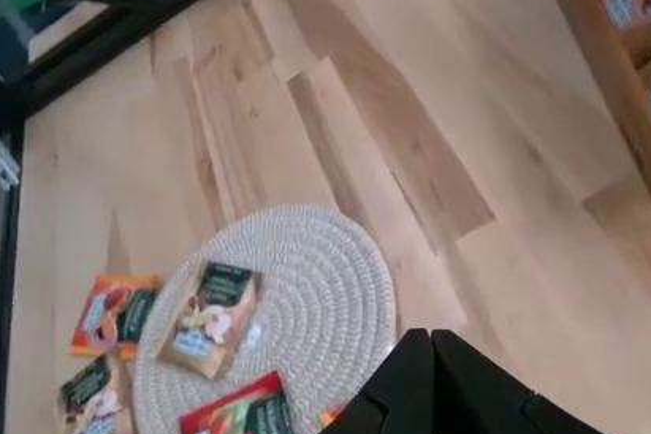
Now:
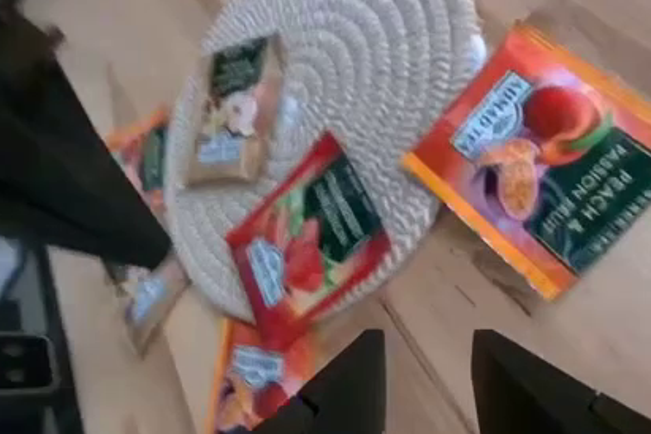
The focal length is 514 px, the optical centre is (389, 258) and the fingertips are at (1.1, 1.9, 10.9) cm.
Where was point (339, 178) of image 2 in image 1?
[276, 410]
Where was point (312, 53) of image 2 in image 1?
[281, 299]
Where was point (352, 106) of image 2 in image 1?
[298, 355]
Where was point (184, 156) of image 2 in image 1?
[162, 330]
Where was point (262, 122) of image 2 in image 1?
[231, 338]
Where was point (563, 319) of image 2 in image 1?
out of view
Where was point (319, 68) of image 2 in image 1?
[282, 313]
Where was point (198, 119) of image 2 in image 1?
[182, 308]
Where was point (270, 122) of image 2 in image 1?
[237, 340]
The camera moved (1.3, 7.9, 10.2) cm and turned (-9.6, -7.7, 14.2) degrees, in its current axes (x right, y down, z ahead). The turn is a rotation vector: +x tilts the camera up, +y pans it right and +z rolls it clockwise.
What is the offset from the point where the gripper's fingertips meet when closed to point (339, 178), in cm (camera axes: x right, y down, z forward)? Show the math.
Match in image 1: (276, 410)
Lens distortion: small
Without the rotation = (276, 410) rotated by (9.6, 7.7, -14.2) degrees = (377, 332)
Disparity in y = 332 − 178 = 154 px
Pixels from centre = 332 − 258 = 74 px
Depth = (focal length × move down − pixels from centre × move ahead) ÷ disparity = (514 × 7.9 − 74 × 10.2) ÷ 154 = (4060.6 − 754.8) ÷ 154 = 3305.8 ÷ 154 = 21.5 cm
Right of the camera = (x − centre x) × depth ÷ focal length = (339 − 389) × 21.5 ÷ 514 = -2.1 cm
Down from the camera = (y − centre y) × depth ÷ focal length = (178 − 258) × 21.5 ÷ 514 = -3.3 cm
Offset = (right, down, depth) − fingertips = (-2.1, -3.3, 21.5) − (1.1, 1.9, 10.9) = (-3.2, -5.2, 10.6) cm
If I closed now, would that point be between the fingertips? no
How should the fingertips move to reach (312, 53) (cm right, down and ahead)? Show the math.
Match in image 1: (281, 299)
Lens distortion: small
Without the rotation = (281, 299) rotated by (9.6, 7.7, -14.2) degrees = (354, 230)
Disparity in y = 230 − 53 = 177 px
Pixels from centre = 230 − 258 = -28 px
Depth = (focal length × move down − pixels from centre × move ahead) ÷ disparity = (514 × 7.9 − (-28) × 10.2) ÷ 177 = (4060.6 − (-285.6)) ÷ 177 = 4346.2 ÷ 177 = 24.6 cm
Right of the camera = (x − centre x) × depth ÷ focal length = (312 − 389) × 24.6 ÷ 514 = -3.7 cm
Down from the camera = (y − centre y) × depth ÷ focal length = (53 − 258) × 24.6 ÷ 514 = -9.8 cm
Offset = (right, down, depth) − fingertips = (-3.7, -9.8, 24.6) − (1.1, 1.9, 10.9) = (-4.8, -11.7, 13.7) cm
If I closed now, would that point be between the fingertips? no
